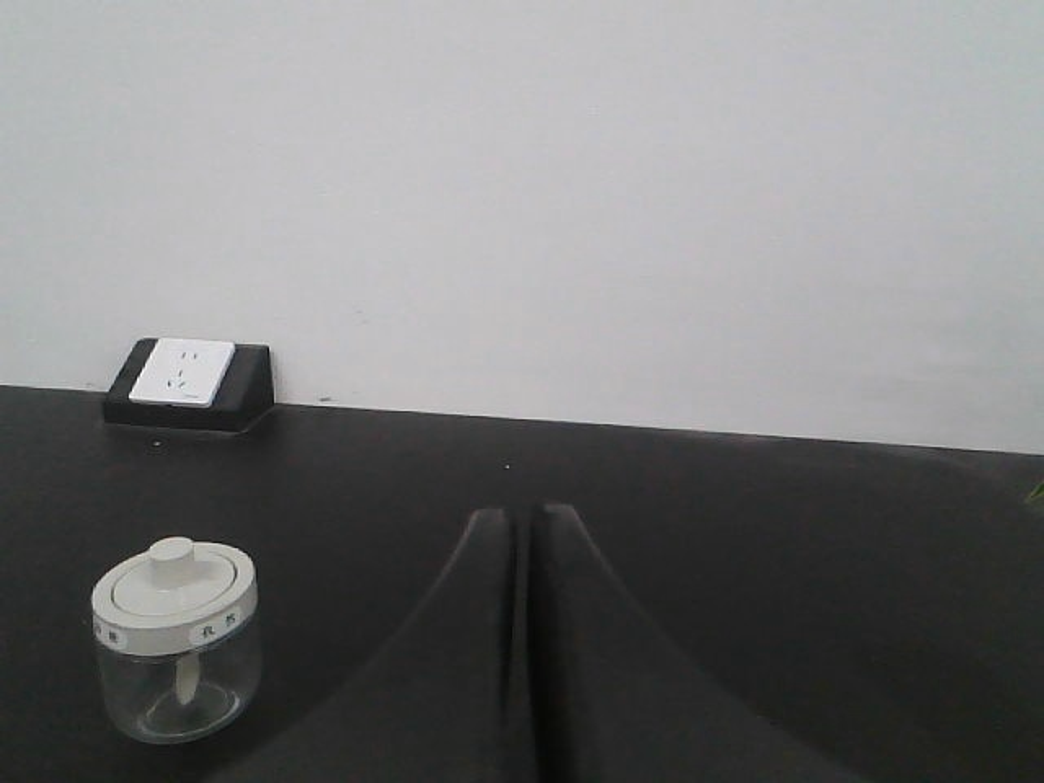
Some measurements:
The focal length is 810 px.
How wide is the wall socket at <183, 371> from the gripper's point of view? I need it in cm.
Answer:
8.7 centimetres.
